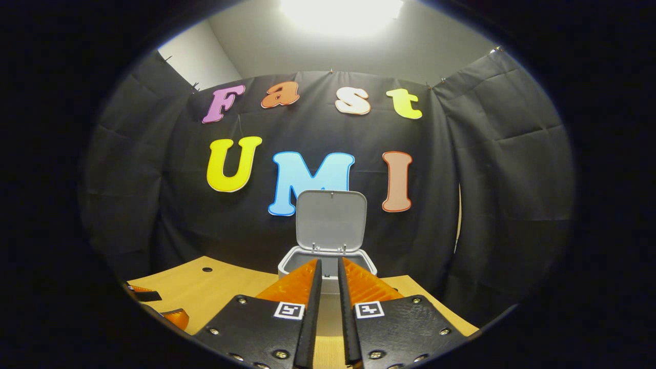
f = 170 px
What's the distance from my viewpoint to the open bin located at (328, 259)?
Somewhere near 440 mm.
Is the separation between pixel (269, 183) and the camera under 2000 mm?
Yep.
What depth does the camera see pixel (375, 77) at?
Estimated at 794 mm.
